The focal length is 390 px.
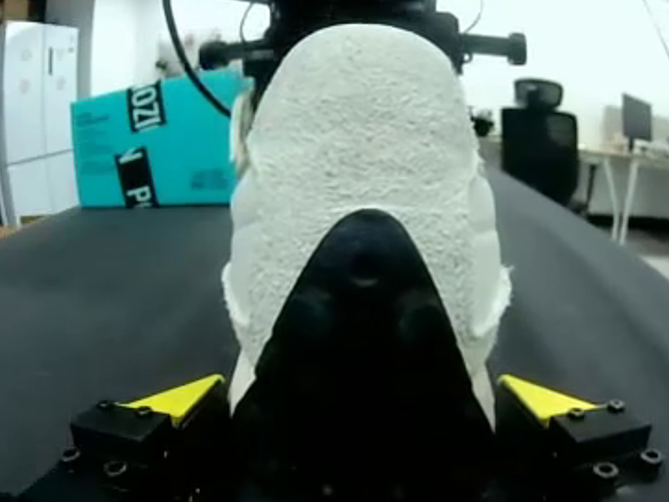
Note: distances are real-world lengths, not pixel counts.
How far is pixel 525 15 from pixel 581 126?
1.060 metres

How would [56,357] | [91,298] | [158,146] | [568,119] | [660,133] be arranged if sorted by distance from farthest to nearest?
[660,133] → [568,119] → [158,146] → [91,298] → [56,357]

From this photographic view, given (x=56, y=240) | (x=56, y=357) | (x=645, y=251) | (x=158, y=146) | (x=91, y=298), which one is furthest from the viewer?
(x=645, y=251)

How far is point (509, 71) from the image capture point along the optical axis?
105.78 inches

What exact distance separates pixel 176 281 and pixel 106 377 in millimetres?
105

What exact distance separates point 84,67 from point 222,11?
1335 mm

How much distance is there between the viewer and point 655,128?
251.0cm

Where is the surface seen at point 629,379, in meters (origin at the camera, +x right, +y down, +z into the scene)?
(0.123, 0.055, 0.124)

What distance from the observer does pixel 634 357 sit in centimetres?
13.7

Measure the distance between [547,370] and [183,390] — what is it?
13.7 centimetres

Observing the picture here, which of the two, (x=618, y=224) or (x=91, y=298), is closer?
(x=91, y=298)

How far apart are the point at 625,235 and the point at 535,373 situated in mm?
3516

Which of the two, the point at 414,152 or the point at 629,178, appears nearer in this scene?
the point at 414,152

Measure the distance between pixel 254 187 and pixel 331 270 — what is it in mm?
27

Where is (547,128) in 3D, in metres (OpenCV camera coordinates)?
(1.093, -0.639, 1.729)

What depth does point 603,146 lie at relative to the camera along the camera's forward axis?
8.221 feet

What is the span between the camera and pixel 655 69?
237.6 cm

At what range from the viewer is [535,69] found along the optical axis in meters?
2.649

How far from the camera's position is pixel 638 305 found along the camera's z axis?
182 millimetres

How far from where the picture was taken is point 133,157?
1.465 ft

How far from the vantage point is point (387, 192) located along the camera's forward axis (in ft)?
0.253

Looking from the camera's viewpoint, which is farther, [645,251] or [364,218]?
[645,251]

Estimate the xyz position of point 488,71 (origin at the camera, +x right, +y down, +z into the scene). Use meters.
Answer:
(1.213, -1.448, 2.710)
